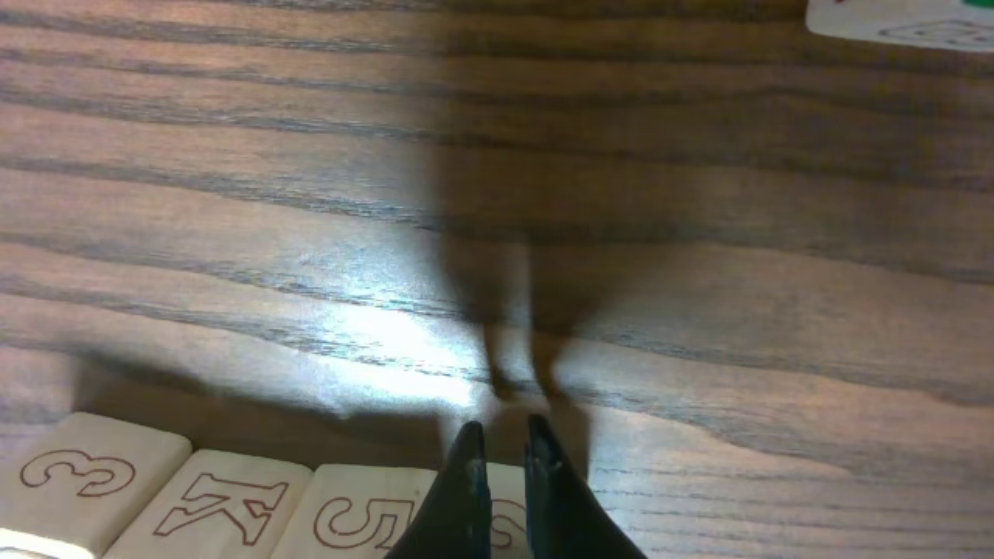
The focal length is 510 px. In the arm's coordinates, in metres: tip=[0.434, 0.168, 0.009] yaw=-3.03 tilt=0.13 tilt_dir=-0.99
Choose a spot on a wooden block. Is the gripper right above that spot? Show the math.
Wooden block: at (361, 503)
Going straight down, the gripper lands at: (496, 413)
Gap right in the image ≈ -0.029 m
Gap up in the image ≈ -0.017 m
Image right, in the arm's axes = (cos(yaw), sin(yaw)) = (cos(-3.03), sin(-3.03)) = (-0.994, -0.111)
Image up, in the arm's axes = (-sin(yaw), cos(yaw)) = (0.111, -0.994)
Move = gap right × image right + gap up × image up = -0.029 × (-0.994, -0.111) + (-0.017) × (0.111, -0.994) = (0.027, 0.020) m
Goal = tip + move = (0.434, 0.168) + (0.027, 0.020) = (0.461, 0.188) m
Distance to move = √(0.027² + 0.020²) = 0.034 m
Lined up (within 0.02 m)? 0.034 ≥ 0.02, so no
